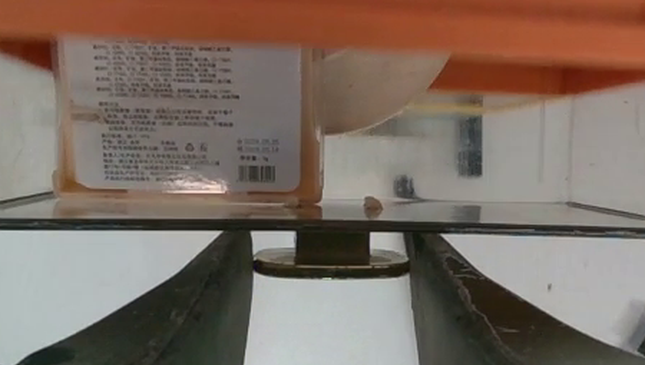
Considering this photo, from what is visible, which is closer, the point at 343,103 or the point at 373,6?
the point at 373,6

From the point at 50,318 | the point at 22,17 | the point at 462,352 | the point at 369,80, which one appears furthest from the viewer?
the point at 50,318

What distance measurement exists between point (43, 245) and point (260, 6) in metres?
0.264

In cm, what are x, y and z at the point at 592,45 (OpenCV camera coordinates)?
(5.6, -2.9, 12.6)

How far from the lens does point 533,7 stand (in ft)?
0.416

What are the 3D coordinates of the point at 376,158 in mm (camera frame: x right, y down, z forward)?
(31, -14, 347)

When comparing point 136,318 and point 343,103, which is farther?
point 343,103

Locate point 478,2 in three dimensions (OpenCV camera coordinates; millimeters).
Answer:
(32, -37, 126)

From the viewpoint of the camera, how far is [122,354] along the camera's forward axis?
0.076m

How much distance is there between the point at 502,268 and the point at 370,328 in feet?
0.275

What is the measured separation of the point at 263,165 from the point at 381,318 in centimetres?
22.1

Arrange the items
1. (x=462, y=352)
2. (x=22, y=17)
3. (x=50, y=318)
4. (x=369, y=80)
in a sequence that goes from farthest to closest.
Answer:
(x=50, y=318)
(x=369, y=80)
(x=22, y=17)
(x=462, y=352)

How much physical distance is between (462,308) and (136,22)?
8.0cm

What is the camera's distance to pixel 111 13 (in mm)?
118

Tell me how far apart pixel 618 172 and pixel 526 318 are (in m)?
0.305

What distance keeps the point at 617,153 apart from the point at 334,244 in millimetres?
275

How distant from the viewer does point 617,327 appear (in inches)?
14.22

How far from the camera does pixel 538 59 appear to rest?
127mm

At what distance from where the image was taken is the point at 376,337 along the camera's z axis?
351 millimetres

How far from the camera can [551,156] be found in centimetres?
35.5

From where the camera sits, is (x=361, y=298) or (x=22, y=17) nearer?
(x=22, y=17)

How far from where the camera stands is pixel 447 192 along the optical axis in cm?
35.0

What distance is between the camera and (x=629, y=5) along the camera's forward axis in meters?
0.128
